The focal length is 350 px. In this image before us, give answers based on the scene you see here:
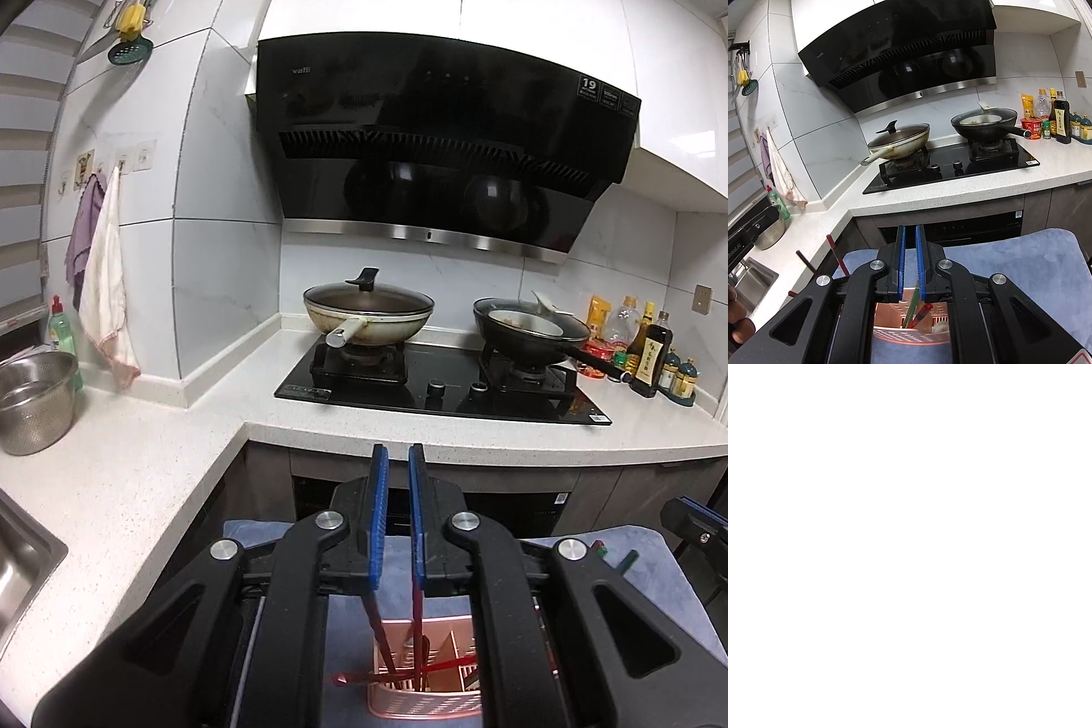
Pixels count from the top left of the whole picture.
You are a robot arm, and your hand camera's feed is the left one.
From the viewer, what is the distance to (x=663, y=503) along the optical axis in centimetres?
59.9

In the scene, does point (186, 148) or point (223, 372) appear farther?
point (223, 372)

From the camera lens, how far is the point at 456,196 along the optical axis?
32.61 inches

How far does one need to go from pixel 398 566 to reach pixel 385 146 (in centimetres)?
86.4

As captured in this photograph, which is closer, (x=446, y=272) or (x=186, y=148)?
(x=186, y=148)

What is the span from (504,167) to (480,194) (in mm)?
108

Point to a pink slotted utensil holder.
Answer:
[426,700]

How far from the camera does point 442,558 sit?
0.069 metres

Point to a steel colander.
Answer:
(28, 404)

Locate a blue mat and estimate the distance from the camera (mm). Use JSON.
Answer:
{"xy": [644, 582], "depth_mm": 294}

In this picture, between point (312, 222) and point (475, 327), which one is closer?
point (312, 222)

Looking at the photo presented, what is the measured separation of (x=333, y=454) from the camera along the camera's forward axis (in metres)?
0.612

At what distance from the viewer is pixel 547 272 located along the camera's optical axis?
3.241 feet

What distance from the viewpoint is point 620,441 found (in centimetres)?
57.1

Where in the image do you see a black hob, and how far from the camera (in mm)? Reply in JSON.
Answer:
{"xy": [442, 386], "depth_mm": 698}

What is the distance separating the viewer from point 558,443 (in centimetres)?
57.3

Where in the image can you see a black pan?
(532, 330)

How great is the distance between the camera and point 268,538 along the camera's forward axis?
1.370 ft

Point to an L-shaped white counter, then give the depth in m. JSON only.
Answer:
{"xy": [134, 488], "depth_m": 0.391}

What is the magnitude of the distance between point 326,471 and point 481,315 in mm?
508

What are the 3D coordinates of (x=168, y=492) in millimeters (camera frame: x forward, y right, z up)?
(398, -274, -176)

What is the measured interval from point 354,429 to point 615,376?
486 millimetres

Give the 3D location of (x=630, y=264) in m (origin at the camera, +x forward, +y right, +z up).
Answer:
(0.926, 0.948, 0.364)
